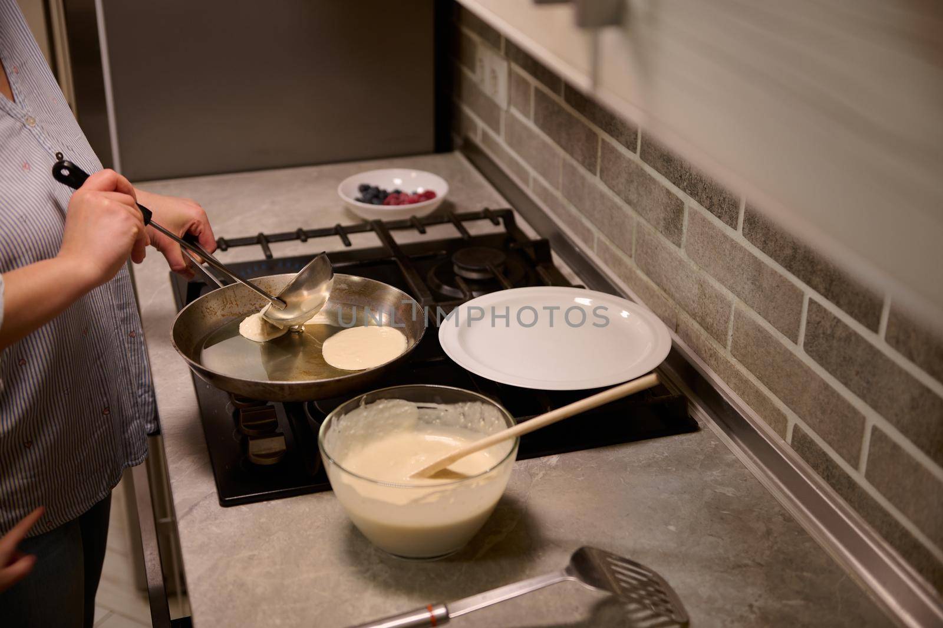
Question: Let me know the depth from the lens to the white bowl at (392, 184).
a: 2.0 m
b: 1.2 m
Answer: a: 2.0 m

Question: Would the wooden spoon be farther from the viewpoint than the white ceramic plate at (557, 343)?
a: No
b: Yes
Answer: a: No

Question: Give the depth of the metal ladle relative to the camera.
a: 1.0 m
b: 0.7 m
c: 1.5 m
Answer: c: 1.5 m

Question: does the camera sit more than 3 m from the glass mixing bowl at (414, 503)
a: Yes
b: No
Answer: b: No

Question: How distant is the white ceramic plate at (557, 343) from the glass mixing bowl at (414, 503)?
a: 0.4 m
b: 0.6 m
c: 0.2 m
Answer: a: 0.4 m

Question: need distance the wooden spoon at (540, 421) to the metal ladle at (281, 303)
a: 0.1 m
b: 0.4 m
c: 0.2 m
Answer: b: 0.4 m

